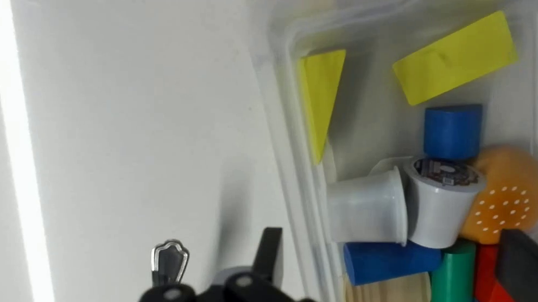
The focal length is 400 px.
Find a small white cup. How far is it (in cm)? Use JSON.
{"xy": [367, 207], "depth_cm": 24.4}
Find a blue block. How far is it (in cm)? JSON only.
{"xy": [379, 262], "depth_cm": 25.6}
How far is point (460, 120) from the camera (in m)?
0.246
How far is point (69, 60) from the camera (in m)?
0.230
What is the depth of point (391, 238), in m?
0.251
